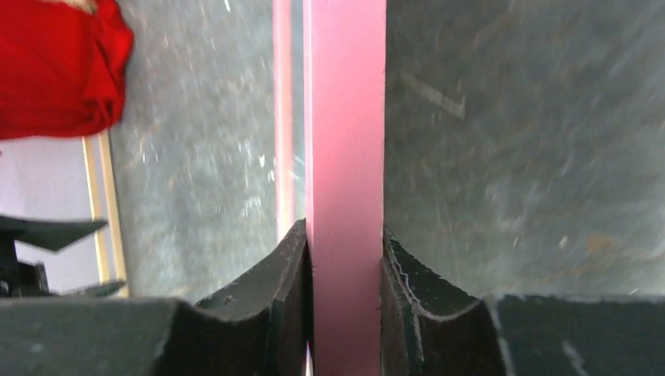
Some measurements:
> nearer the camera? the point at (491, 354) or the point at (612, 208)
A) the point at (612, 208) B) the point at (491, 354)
B
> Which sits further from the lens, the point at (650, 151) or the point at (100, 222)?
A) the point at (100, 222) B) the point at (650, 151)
A
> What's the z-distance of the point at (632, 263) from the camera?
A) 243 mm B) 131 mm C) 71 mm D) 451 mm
A
